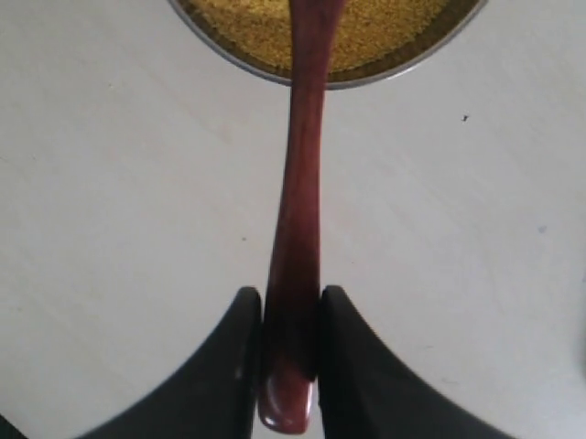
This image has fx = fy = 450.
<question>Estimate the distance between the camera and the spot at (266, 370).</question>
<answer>0.104 m.</answer>
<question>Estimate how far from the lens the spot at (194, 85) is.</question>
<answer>0.239 m.</answer>
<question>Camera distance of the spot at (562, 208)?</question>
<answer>0.244 m.</answer>
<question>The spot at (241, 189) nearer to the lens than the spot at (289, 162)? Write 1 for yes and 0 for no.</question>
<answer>0</answer>
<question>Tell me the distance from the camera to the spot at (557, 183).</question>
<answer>0.241 m.</answer>
